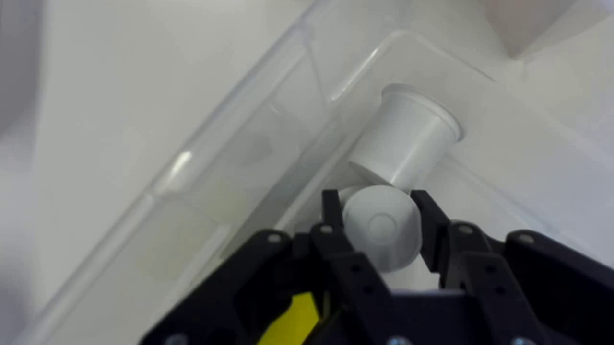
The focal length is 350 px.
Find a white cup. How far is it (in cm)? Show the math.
Pixel: (412, 131)
Opposite edges: (381, 183), (431, 99)
Apparent size = sqrt((431 - 381)^2 + (183 - 99)^2) = 98 px
Physical size: about 4.8 cm
Depth = focal length * physical size / apparent size = 350 * 4.8 / 98 = 17.1 cm
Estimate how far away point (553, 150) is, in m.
0.216
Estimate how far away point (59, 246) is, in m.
0.211
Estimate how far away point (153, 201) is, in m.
0.215
